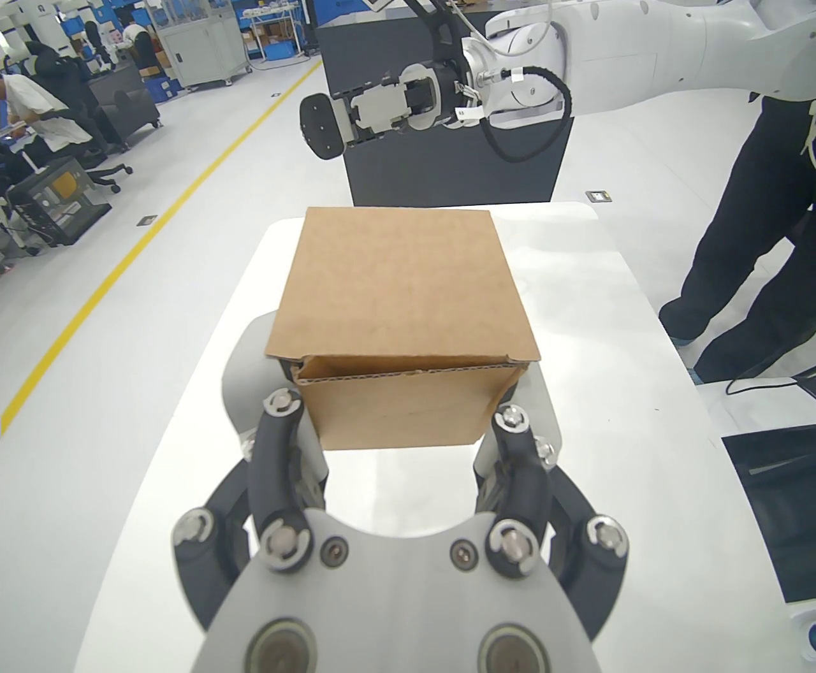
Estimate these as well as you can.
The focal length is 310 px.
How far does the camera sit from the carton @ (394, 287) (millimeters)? 107
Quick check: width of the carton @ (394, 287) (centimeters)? 8.3
